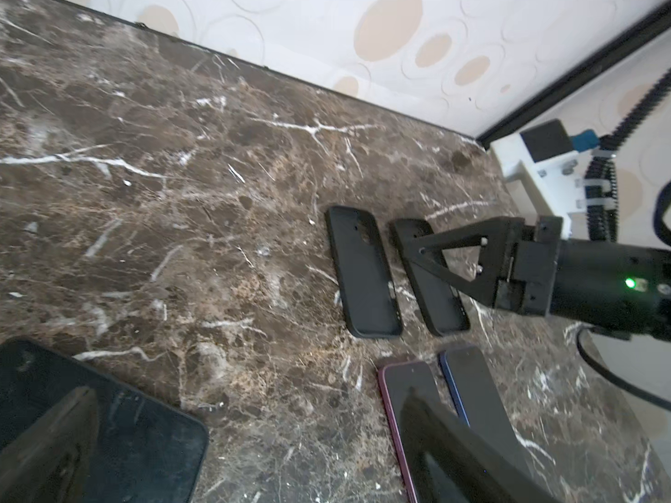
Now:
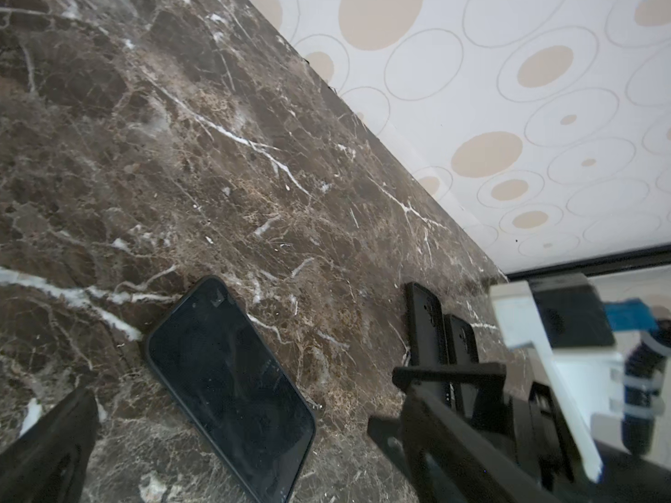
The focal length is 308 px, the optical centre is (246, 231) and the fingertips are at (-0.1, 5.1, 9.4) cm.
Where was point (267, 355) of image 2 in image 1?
[117, 389]
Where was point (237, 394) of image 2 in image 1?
[78, 454]
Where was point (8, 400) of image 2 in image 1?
out of view
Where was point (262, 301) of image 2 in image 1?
[111, 327]
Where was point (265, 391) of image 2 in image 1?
[120, 431]
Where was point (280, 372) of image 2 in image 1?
[141, 399]
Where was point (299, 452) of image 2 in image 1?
[187, 473]
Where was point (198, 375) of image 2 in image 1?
[10, 460]
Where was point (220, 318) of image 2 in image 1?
[32, 382]
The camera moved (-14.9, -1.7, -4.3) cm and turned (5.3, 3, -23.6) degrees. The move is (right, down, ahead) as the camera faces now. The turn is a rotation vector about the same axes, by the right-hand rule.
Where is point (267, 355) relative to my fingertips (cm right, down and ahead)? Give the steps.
In image 1: (117, 389)
Lens distortion: small
Without the rotation = (117, 389) rotated by (-5.3, -3, 23.6) degrees = (28, 356)
Shift in x = 28 - 267 = -239 px
Pixels from centre = 28 - 246 = -218 px
Depth = (focal length * move right - pixels from centre * move ahead) / shift = (308 * (-14.9) - (-218) * (-4.3)) / (-239) = (-4589.2 - 937.4) / (-239) = -5526.6 / (-239) = 23.1 cm
Right of the camera ≈ 1.6 cm
Down from the camera ≈ 8.7 cm
Offset = (right, down, depth) - fingertips = (1.6, 8.7, 23.1) - (-0.1, 5.1, 9.4) = (1.7, 3.6, 13.7) cm
Between the fingers? no
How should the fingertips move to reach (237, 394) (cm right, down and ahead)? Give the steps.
In image 1: (78, 454)
Lens distortion: small
Without the rotation = (78, 454) rotated by (-5.3, -3, 23.6) degrees = (-46, 408)
Shift in x = -46 - 237 = -283 px
Pixels from centre = -46 - 246 = -292 px
Depth = (focal length * move right - pixels from centre * move ahead) / shift = (308 * (-14.9) - (-292) * (-4.3)) / (-283) = (-4589.2 - 1255.6) / (-283) = -5844.8 / (-283) = 20.7 cm
Right of the camera ≈ -0.6 cm
Down from the camera ≈ 10.3 cm
Offset = (right, down, depth) - fingertips = (-0.6, 10.3, 20.7) - (-0.1, 5.1, 9.4) = (-0.5, 5.2, 11.3) cm
Between the fingers? no
